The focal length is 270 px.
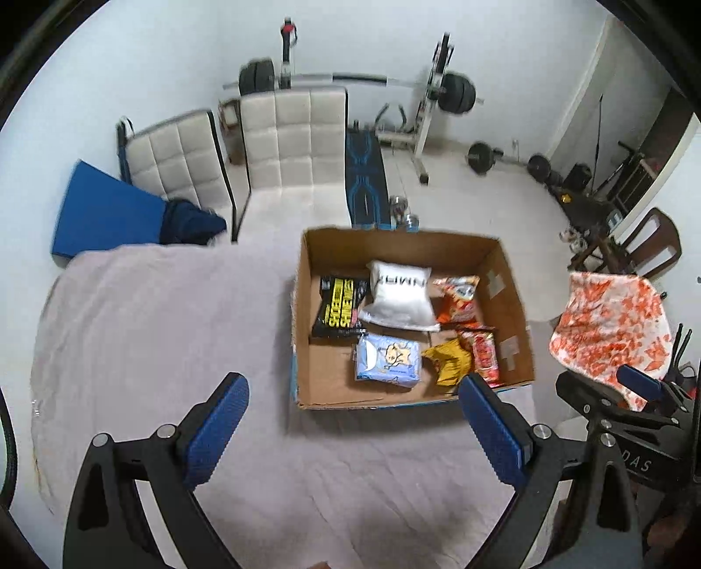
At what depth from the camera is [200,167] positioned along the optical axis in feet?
2.70

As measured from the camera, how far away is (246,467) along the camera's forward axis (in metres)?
0.33

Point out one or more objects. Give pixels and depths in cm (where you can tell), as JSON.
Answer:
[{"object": "light blue tissue pack", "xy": [388, 361], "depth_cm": 38.7}, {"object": "white pouch", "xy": [401, 298], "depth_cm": 41.1}, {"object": "gold bag", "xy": [449, 359], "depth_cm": 38.1}, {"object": "blue mat", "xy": [101, 210]}, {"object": "open cardboard box", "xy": [307, 350]}, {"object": "pale cloth", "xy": [154, 328], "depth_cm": 40.7}]

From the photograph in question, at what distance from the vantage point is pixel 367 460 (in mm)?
355

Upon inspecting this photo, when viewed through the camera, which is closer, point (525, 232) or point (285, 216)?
point (285, 216)

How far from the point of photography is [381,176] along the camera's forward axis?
60.39 inches

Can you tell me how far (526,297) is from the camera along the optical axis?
1.41 metres

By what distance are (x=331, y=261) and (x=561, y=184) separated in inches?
120.27

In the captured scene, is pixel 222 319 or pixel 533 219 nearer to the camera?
pixel 222 319

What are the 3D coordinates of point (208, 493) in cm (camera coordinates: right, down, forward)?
(-22.9, 31.3, 29.2)

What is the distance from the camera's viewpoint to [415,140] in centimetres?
184.9

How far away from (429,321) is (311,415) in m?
0.24

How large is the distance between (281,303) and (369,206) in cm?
112.2

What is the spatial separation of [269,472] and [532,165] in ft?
10.20

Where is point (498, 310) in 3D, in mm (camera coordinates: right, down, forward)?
(261, 26, 430)

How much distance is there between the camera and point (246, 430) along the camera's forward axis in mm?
355

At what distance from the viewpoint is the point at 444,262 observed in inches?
19.01

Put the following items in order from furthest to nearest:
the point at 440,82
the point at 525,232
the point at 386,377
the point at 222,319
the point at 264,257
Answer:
the point at 525,232 > the point at 440,82 > the point at 264,257 > the point at 222,319 > the point at 386,377
